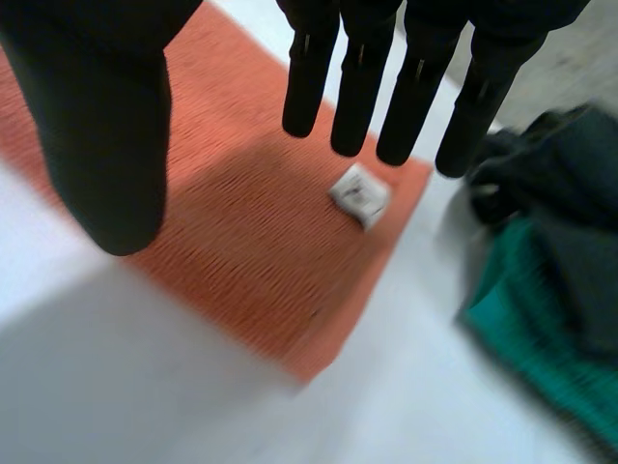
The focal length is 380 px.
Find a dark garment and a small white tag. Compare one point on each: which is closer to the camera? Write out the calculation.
Dark garment: pixel (560, 194), depth ≈ 18.4 cm
Small white tag: pixel (358, 196), depth ≈ 24.4 cm
Comparison: 18.4 < 24.4
Closer to the camera: dark garment
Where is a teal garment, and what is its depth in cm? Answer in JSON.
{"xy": [542, 337], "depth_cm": 18.2}
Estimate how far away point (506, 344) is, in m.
0.196
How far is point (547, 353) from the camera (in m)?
0.183
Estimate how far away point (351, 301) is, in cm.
19.1
